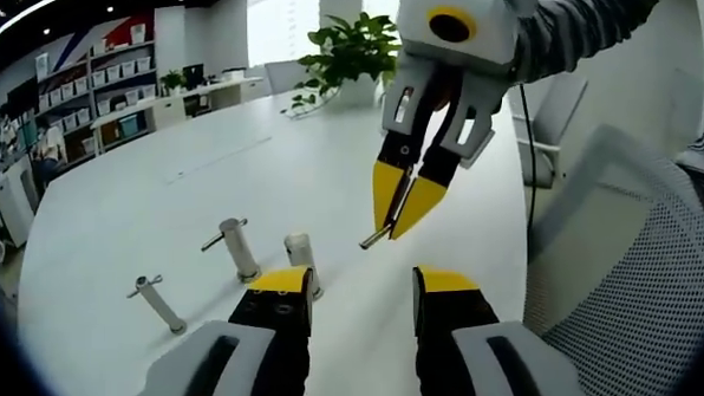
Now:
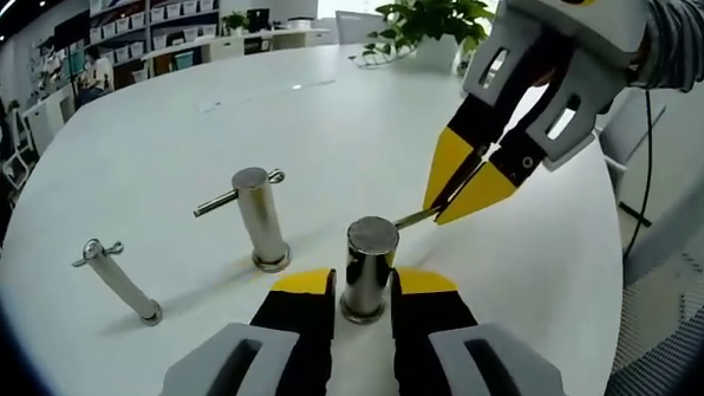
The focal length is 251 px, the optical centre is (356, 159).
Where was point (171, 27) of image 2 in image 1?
[113, 91]
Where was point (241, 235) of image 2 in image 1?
[228, 263]
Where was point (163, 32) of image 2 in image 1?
[106, 96]
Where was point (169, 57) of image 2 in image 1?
[115, 123]
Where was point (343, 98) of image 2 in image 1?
[280, 153]
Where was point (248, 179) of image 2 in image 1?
[228, 225]
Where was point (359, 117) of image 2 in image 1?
[294, 168]
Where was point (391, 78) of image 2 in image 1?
[321, 123]
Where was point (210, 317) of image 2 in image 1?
[220, 317]
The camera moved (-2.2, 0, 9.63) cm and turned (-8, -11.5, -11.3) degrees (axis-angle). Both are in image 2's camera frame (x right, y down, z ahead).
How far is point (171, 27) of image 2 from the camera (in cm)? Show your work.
Same point in image 1: (113, 91)
Lens distortion: too large to triangulate
Estimated depth: about 322.7 cm
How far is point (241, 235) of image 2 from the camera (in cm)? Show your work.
Same point in image 1: (228, 263)
Lens distortion: too large to triangulate
Estimated depth: about 16.0 cm
